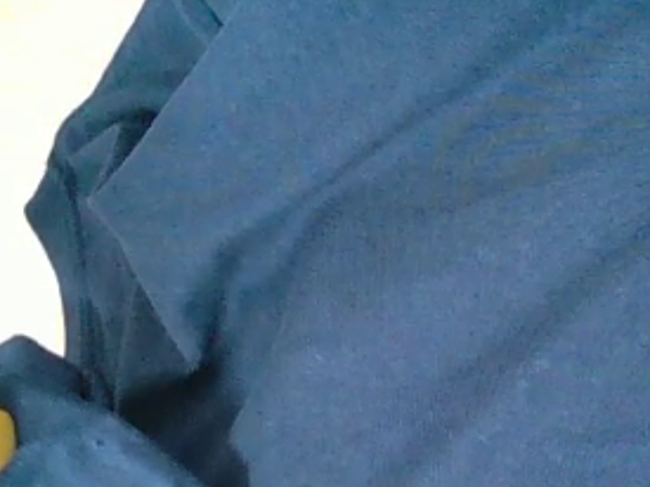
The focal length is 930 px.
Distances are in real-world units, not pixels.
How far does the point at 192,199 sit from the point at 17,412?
0.092 meters

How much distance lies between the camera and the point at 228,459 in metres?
0.311

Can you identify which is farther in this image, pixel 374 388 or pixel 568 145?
pixel 374 388

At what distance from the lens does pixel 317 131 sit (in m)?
0.258

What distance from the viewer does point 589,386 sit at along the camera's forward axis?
0.211m

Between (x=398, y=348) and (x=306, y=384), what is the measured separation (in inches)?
1.65

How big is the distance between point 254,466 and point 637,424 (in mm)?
142

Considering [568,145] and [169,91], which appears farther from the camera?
[169,91]

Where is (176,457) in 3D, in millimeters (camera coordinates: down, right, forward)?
(76, -53, 330)

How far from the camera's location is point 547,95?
0.732 ft

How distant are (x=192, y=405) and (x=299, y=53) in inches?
5.30

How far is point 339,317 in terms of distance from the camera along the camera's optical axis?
0.278m

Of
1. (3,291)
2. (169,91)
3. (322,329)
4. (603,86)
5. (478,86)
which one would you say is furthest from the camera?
(3,291)

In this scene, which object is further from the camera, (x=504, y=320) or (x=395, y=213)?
(x=395, y=213)

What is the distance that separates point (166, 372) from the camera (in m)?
0.335

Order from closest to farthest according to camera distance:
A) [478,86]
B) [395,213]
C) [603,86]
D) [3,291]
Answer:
[603,86]
[478,86]
[395,213]
[3,291]

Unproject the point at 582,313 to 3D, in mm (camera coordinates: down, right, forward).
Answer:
(16, 61, 214)

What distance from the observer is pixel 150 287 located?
0.303 metres

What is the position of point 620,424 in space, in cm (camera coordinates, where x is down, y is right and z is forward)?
(4.1, 6.8, 20.4)

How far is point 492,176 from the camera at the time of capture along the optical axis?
23.5 cm

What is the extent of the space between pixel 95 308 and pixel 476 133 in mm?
207

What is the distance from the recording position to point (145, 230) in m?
0.293

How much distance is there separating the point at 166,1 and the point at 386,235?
131 millimetres
